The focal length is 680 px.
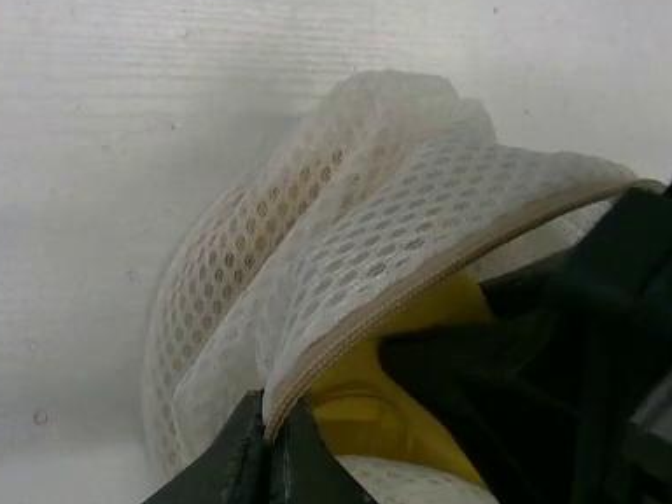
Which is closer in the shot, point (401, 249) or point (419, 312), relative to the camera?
point (401, 249)

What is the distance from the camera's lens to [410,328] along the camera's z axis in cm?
17.8

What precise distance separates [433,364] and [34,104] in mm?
123

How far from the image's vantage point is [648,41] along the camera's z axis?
246mm

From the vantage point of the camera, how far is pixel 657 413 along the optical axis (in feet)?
0.28

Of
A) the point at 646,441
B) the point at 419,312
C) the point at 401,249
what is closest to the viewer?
the point at 646,441

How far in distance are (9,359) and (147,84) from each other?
8.4 cm

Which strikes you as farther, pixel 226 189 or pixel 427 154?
pixel 226 189

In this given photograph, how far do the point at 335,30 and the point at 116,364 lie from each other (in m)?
0.12

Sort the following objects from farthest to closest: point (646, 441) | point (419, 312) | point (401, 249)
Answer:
point (419, 312)
point (401, 249)
point (646, 441)

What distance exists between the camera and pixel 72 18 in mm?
181

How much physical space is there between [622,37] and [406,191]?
140 mm

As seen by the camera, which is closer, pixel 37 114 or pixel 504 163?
pixel 504 163

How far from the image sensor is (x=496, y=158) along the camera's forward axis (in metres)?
0.15

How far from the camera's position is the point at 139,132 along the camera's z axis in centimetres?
18.9

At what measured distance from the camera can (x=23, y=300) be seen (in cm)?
18.3

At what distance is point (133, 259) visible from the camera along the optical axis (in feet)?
0.63

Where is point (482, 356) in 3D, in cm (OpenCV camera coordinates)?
(3.2, 2.3, 14.9)

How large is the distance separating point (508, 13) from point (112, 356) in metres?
0.16

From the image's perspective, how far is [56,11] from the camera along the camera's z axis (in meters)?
0.18

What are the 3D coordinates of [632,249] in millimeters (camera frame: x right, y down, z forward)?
(40, 0, 93)

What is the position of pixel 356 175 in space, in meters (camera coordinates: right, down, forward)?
(0.004, -0.017, 0.154)

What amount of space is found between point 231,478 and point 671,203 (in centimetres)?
7.3
